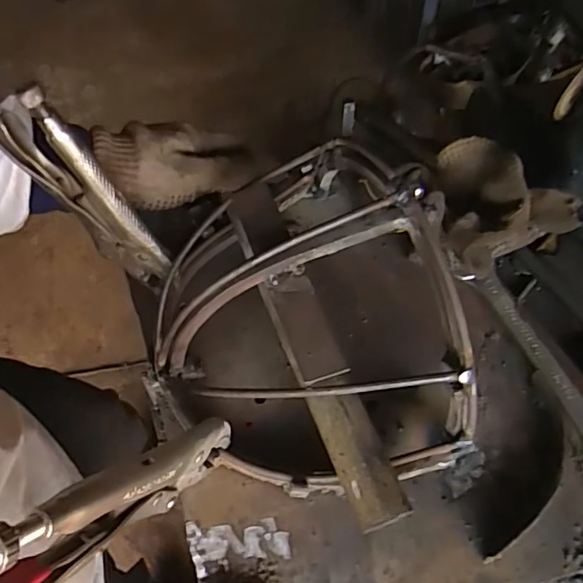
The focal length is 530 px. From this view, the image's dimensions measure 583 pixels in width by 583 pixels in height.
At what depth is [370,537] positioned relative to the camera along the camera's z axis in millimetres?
334

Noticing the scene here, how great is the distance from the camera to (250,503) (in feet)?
1.137

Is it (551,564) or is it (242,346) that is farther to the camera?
(242,346)

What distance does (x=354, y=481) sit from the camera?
12.21 inches

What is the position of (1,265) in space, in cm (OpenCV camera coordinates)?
(-79.7, -7.3, 146.6)

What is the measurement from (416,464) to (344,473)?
53 millimetres

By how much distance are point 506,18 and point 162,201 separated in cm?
140.5

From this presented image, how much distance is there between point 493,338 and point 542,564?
15.4 cm

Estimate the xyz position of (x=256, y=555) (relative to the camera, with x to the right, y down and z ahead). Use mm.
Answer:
(-22, 163, 330)

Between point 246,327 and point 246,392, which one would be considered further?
point 246,327

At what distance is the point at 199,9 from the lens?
79.87 inches

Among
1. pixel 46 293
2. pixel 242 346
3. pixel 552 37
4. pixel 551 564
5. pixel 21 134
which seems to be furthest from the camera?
pixel 46 293

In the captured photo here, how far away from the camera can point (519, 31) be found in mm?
1372

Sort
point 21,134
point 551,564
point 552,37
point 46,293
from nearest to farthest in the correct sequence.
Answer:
1. point 21,134
2. point 551,564
3. point 552,37
4. point 46,293

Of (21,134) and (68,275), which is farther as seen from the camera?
(68,275)

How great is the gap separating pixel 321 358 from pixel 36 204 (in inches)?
9.42

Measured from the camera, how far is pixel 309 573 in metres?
0.325

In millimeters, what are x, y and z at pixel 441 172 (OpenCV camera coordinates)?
(127, -100, 450)

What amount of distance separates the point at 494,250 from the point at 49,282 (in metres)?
1.328

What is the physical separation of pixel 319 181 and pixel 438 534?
27.8 centimetres

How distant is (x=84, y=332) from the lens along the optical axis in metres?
1.278

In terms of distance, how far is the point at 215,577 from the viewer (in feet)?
1.057

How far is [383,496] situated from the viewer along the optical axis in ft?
0.997
